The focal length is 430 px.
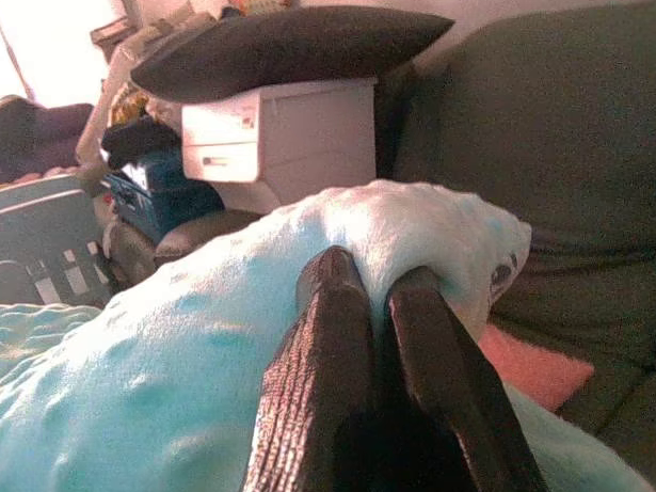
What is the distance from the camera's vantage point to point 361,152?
1.136 m

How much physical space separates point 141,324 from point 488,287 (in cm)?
8.7

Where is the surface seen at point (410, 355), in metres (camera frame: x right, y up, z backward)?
(0.012, -0.016, -0.064)

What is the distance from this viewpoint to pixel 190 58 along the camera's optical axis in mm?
861

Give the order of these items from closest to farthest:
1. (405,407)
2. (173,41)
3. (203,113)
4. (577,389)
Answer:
(405,407)
(577,389)
(173,41)
(203,113)

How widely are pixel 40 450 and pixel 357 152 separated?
3.565 ft

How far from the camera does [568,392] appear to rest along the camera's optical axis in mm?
624

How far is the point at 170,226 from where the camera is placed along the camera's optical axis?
1215 mm

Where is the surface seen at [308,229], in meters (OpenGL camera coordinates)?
(-0.005, 0.004, -0.122)

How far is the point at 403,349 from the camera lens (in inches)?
2.57

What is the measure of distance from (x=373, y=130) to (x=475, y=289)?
1.100 m

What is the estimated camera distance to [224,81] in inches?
35.39

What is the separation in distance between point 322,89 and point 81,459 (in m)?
1.002

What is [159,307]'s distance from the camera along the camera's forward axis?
0.108m

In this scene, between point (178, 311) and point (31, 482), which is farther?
point (178, 311)

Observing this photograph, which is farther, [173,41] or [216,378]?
[173,41]

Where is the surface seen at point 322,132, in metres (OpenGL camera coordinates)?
(-0.011, 0.268, -1.033)

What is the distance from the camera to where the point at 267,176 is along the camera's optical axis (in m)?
0.948

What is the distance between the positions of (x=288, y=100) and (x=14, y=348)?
2.794ft

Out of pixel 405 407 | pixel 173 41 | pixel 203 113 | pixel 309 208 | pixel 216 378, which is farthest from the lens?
pixel 203 113

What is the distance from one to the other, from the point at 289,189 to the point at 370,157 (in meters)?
0.281

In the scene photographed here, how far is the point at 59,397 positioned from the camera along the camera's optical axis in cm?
9.3

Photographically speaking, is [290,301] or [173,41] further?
[173,41]
